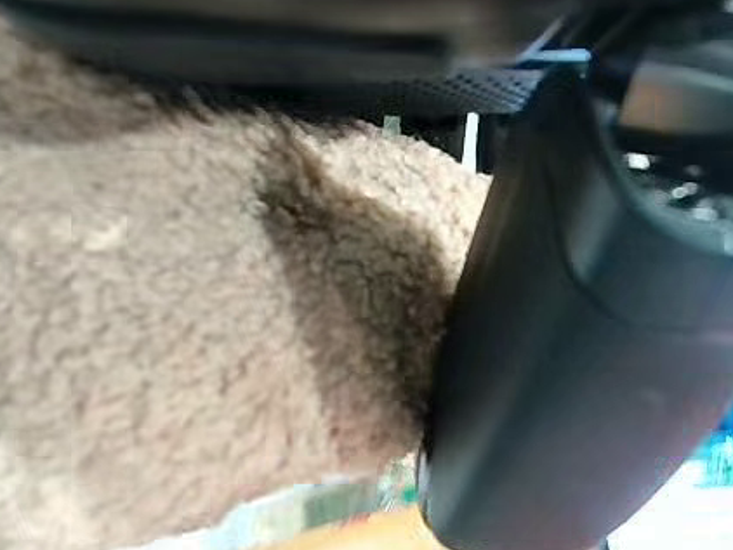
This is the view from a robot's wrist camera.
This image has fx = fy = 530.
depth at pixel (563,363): 0.06 m
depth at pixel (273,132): 0.08 m
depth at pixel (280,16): 0.05 m
